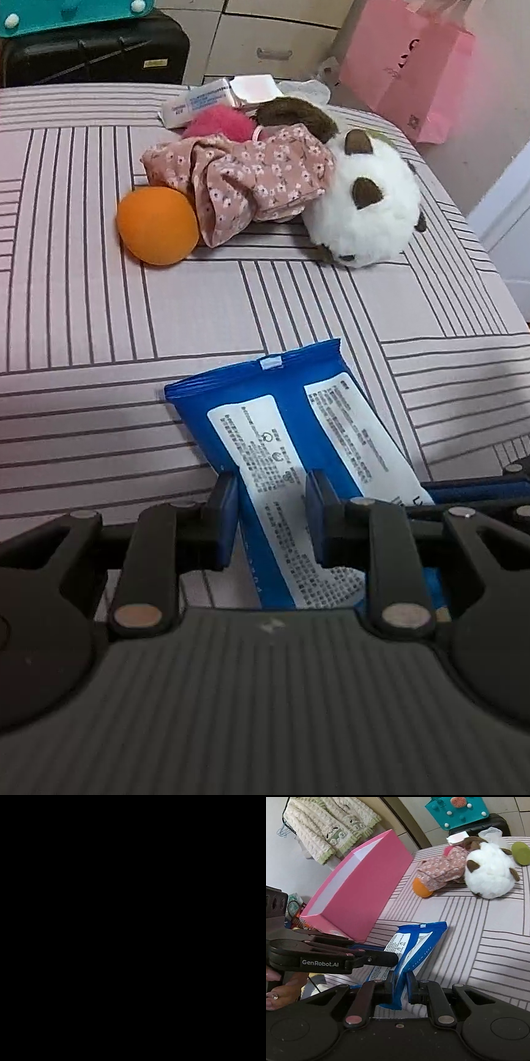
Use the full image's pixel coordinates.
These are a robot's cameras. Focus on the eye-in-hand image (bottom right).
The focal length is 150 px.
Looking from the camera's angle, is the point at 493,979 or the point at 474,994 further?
the point at 493,979

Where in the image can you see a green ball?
(521,853)

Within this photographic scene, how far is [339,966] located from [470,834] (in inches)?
33.82

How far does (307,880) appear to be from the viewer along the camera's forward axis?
1300 mm

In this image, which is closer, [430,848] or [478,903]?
[478,903]

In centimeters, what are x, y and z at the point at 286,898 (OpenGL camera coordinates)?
(-16.0, 4.8, -18.1)

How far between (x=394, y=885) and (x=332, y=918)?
0.563ft

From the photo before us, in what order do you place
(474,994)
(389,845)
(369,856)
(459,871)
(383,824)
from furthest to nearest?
1. (383,824)
2. (389,845)
3. (369,856)
4. (459,871)
5. (474,994)

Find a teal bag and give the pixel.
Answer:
(458, 811)

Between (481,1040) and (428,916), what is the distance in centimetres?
22.4

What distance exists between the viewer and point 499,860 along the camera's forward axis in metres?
0.152

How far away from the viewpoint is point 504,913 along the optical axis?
17.2 centimetres

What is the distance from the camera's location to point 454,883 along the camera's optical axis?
262 mm

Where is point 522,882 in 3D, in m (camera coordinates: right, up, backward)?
(0.189, 0.076, -0.176)

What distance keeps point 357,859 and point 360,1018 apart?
1.793 feet

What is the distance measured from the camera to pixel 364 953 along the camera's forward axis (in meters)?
0.159

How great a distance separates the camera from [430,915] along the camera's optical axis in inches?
9.81

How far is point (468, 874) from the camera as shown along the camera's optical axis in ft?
0.613

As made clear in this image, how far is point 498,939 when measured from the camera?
0.524 ft
